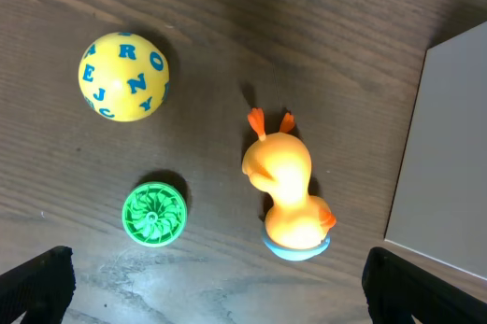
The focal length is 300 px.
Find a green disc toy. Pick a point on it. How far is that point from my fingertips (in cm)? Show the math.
Where the fingertips would meet: pixel (211, 264), depth ≈ 9.5 cm
Green disc toy: pixel (154, 207), depth ≈ 24.0 cm
Forward = object depth - fingertip depth = 24.0 - 9.5 = 14.5 cm
Right of the fingertips ≈ -4.6 cm
Down from the fingertips ≈ 0.7 cm
Distance = sqrt(forward^2 + right^2 + down^2) = sqrt(14.5^2 + (-4.6)^2 + 0.7^2) = 15.2 cm
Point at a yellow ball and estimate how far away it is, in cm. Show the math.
Pixel: (123, 65)
Opposite edges: (78, 77), (168, 77)
Size in the image = 168 - 78 = 90 px
Physical size ≈ 6.2 cm
Depth = focal length * physical size / size in the image = 300 * 6.2 / 90 = 20.7 cm
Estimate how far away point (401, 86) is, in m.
0.285
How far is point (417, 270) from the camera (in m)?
0.076
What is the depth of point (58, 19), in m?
0.262
